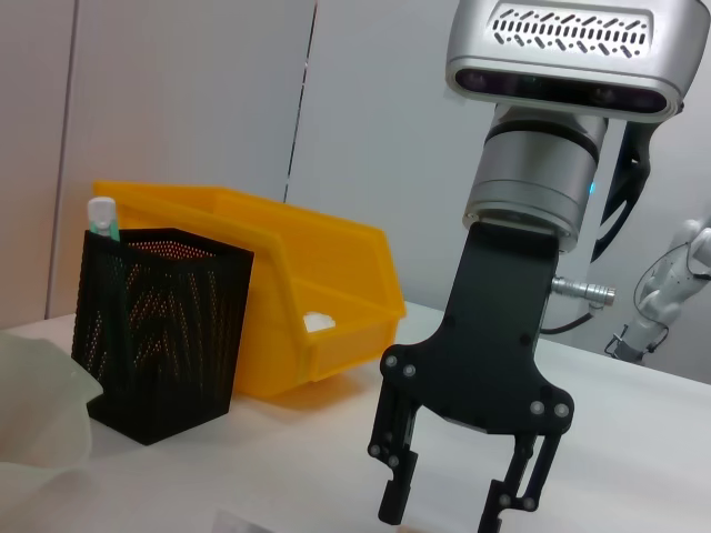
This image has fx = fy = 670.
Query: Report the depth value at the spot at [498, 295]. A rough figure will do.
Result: 27 cm
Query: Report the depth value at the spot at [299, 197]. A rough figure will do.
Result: 89 cm
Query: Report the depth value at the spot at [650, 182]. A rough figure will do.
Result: 231 cm
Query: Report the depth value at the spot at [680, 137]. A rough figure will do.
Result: 226 cm
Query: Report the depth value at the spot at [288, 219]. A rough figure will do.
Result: 58 cm
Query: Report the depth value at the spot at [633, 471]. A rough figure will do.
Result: 47 cm
